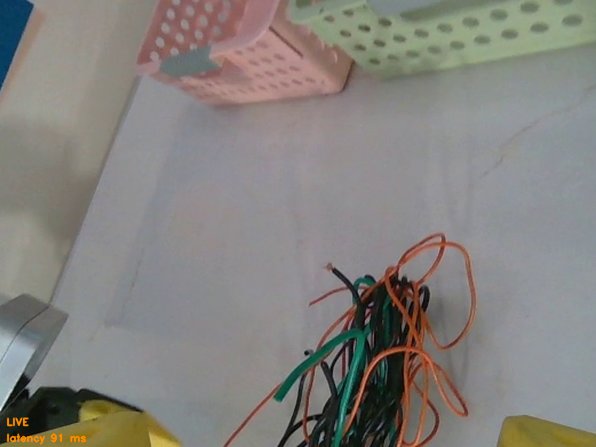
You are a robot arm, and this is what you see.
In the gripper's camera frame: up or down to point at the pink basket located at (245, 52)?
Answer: Up
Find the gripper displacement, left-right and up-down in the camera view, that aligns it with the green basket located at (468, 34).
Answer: Right: 3.0 inches, up: 3.1 inches
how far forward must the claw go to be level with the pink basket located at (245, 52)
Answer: 10.7 inches
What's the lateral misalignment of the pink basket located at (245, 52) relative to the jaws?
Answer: Left: 2.1 inches
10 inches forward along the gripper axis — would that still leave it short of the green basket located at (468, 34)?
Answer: Nope
